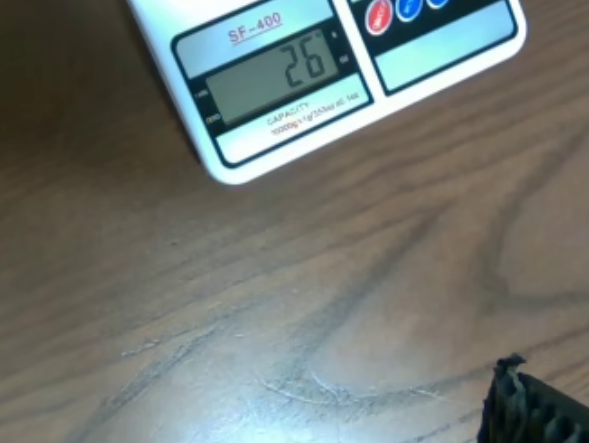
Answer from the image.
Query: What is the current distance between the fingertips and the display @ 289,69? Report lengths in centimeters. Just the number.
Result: 16.4
